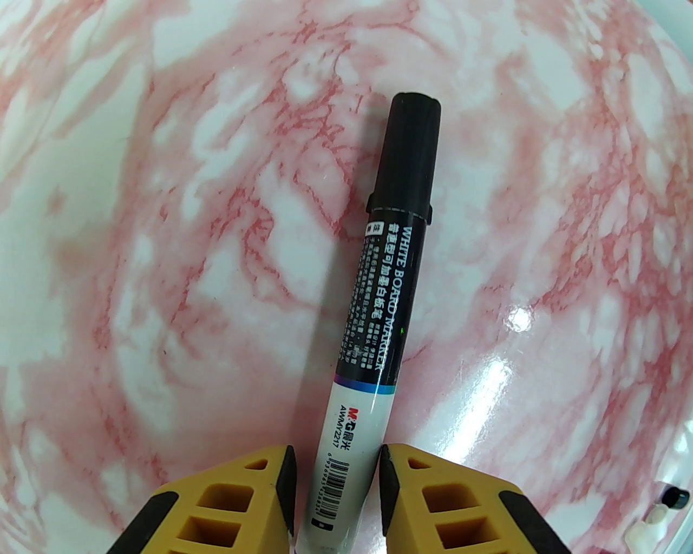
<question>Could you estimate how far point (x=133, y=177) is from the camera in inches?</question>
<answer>3.7</answer>
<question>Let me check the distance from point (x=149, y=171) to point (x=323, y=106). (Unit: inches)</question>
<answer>2.2</answer>
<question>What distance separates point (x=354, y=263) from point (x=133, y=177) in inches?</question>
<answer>2.8</answer>
